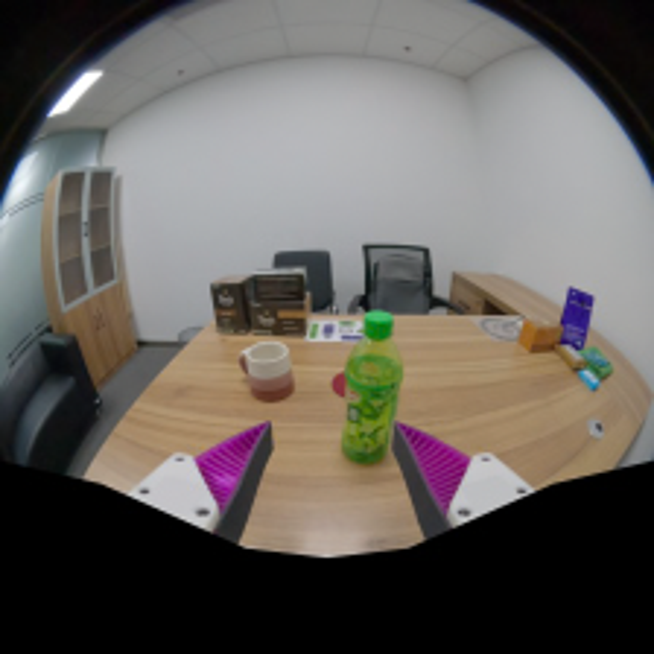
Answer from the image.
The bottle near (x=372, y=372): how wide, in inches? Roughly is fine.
Something like 2 in.
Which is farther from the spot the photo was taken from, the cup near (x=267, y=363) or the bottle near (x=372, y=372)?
The cup is the farther one.
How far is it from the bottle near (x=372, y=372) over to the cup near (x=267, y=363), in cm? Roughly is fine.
It's about 21 cm.
